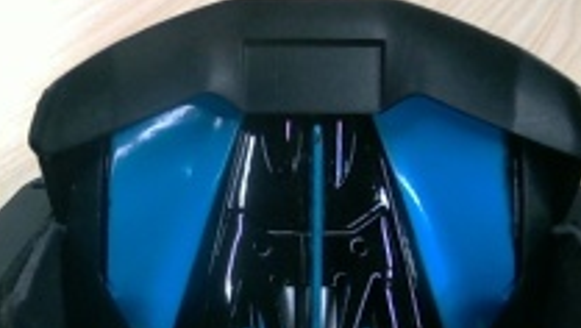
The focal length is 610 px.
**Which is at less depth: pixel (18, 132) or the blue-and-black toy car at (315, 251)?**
blue-and-black toy car at (315, 251)

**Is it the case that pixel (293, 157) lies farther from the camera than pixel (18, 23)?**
No

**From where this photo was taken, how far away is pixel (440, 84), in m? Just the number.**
0.071

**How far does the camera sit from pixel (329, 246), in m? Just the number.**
0.072

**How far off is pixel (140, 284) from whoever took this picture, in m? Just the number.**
0.072

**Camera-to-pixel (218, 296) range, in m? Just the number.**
0.072

